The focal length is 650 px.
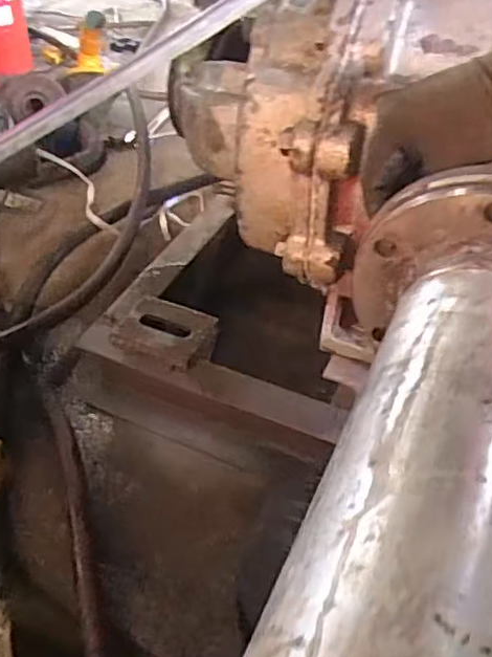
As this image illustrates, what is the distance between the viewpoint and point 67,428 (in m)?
0.895

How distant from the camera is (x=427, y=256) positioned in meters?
0.478

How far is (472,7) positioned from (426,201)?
238 mm

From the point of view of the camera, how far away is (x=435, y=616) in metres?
0.278

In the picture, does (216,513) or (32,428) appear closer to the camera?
(216,513)

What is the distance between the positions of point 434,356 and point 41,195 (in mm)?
1128

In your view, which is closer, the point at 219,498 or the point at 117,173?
the point at 219,498

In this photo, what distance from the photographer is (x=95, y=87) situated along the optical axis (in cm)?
51.3

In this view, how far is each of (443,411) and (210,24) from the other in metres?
0.332

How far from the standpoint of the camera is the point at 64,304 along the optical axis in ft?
3.469

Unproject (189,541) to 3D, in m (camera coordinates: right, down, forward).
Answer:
(-0.068, 0.251, 0.803)

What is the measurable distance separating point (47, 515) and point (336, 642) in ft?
2.082

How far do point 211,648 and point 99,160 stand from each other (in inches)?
39.76

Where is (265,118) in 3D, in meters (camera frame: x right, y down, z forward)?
(0.018, -0.196, 0.600)

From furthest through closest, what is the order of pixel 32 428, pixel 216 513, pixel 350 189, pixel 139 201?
1. pixel 139 201
2. pixel 32 428
3. pixel 216 513
4. pixel 350 189

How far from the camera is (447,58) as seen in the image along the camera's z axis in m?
0.580

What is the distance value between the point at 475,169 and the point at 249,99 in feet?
0.768

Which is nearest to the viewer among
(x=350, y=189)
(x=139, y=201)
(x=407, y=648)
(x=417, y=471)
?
(x=407, y=648)

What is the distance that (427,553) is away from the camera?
29.6cm

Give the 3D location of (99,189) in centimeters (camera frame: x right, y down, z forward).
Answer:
(-30.0, -28.6, 131.0)

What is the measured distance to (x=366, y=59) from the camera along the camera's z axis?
1.847 feet

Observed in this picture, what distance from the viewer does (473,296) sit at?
42.0 centimetres

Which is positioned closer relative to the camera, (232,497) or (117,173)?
(232,497)
